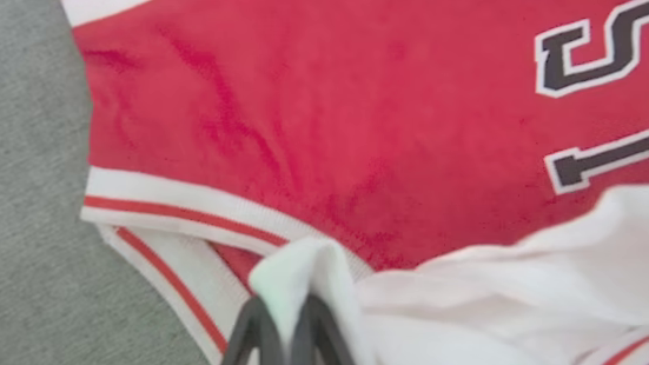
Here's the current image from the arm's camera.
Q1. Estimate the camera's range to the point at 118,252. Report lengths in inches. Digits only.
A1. 8.4

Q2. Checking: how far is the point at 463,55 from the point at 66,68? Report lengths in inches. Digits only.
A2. 6.1

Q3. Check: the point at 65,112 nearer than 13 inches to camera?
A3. yes

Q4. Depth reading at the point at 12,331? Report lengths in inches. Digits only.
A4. 8.1

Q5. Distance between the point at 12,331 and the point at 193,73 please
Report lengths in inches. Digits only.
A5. 4.7

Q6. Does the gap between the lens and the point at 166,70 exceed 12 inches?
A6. no

